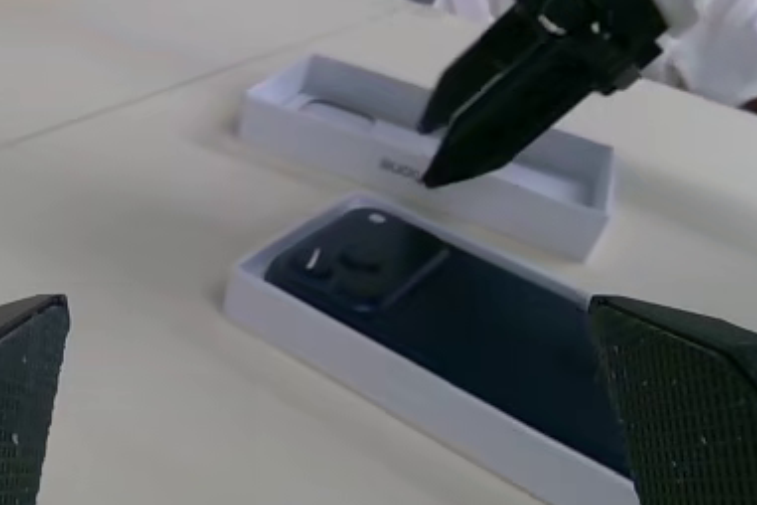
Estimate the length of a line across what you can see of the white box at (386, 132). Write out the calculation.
Physical size ≈ 17.9 cm
Opposite edges: (256, 86), (610, 211)
Size in pixels = √((610 - 256)² + (211 - 86)²) = 375 px
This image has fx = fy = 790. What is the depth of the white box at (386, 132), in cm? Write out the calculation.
Depth = focal length × physical size / size in pixels = 790 × 17.9 / 375 = 37.7 cm
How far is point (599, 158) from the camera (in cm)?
40.4
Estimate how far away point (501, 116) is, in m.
0.303
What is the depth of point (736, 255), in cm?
36.9
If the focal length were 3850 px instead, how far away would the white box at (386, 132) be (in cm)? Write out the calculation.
Depth = focal length × physical size / size in pixels = 3850 × 17.9 / 375 = 183.8 cm
